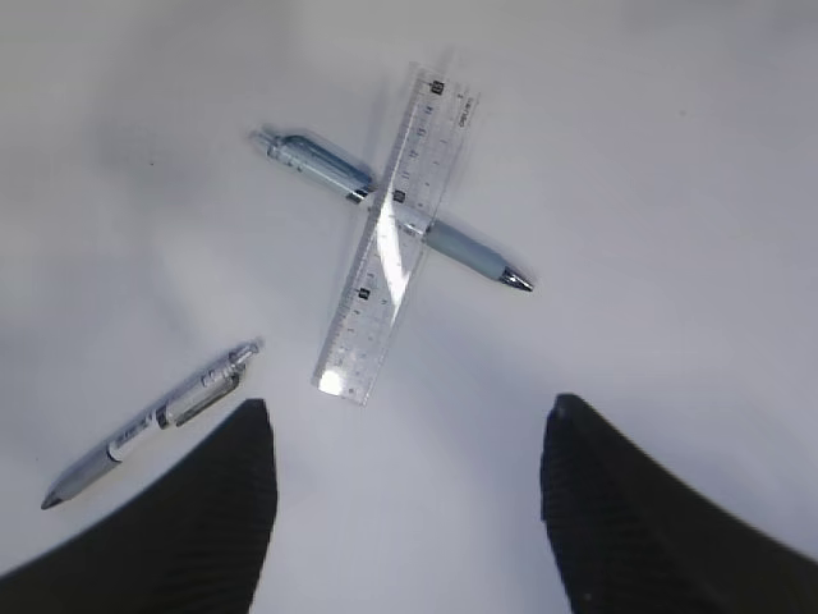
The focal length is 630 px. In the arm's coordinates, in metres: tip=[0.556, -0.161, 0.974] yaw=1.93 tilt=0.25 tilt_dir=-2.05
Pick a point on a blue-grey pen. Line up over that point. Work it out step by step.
Blue-grey pen: pixel (214, 383)
Spot straight below the gripper: (462, 249)
Error right in the picture ≈ -0.122 m
Error up in the picture ≈ -0.069 m
Picture right, in the arm's axes = (cos(yaw), sin(yaw)) = (cos(1.93), sin(1.93)) = (-0.352, 0.936)
Picture up, in the arm's axes = (-sin(yaw), cos(yaw)) = (-0.936, -0.352)
Move = error right × picture right + error up × picture up = -0.122 × (-0.352, 0.936) + (-0.069) × (-0.936, -0.352) = (0.108, -0.090) m
Goal = tip + move = (0.556, -0.161) + (0.108, -0.090) = (0.664, -0.251) m
Length of the move = √(0.108² + (-0.090)²) = 0.141 m
Lined up before moving (within 0.02 m)? 0.141 ≥ 0.02, so no
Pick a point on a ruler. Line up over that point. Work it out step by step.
Ruler: pixel (439, 114)
Spot straight below the gripper: (462, 249)
Error right in the picture ≈ -0.014 m
Error up in the picture ≈ 0.061 m
Picture right, in the arm's axes = (cos(yaw), sin(yaw)) = (cos(1.93), sin(1.93)) = (-0.352, 0.936)
Picture up, in the arm's axes = (-sin(yaw), cos(yaw)) = (-0.936, -0.352)
Move = error right × picture right + error up × picture up = -0.014 × (-0.352, 0.936) + 0.061 × (-0.936, -0.352) = (-0.052, -0.035) m
Goal = tip + move = (0.556, -0.161) + (-0.052, -0.035) = (0.504, -0.196) m
Length of the move = √((-0.052)² + (-0.035)²) = 0.063 m
Lined up before moving (within 0.02 m)? 0.063 ≥ 0.02, so no
